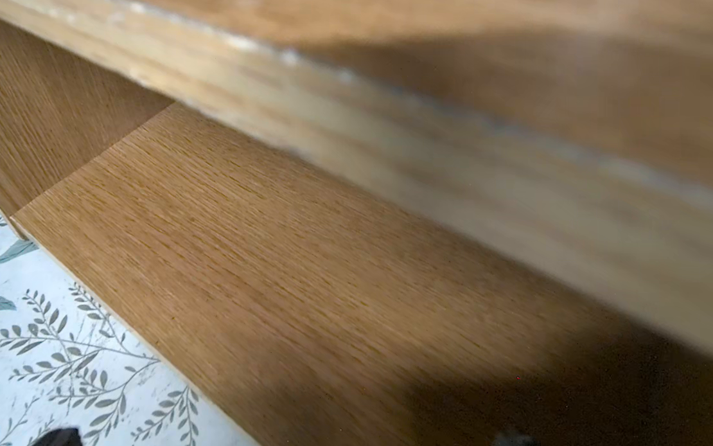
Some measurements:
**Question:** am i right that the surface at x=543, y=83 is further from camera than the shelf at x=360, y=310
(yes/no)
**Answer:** No

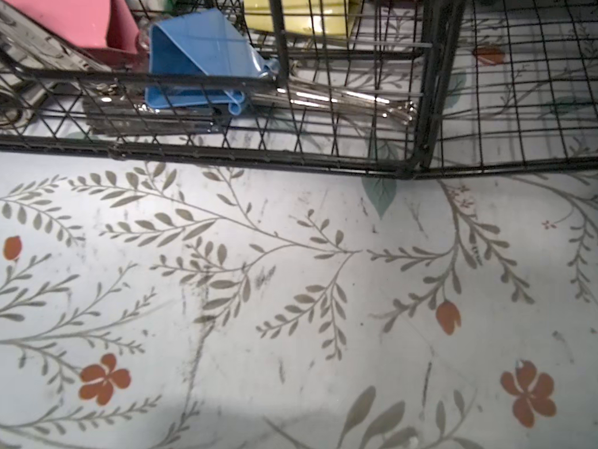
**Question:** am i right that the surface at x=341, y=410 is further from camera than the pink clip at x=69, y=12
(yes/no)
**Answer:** No

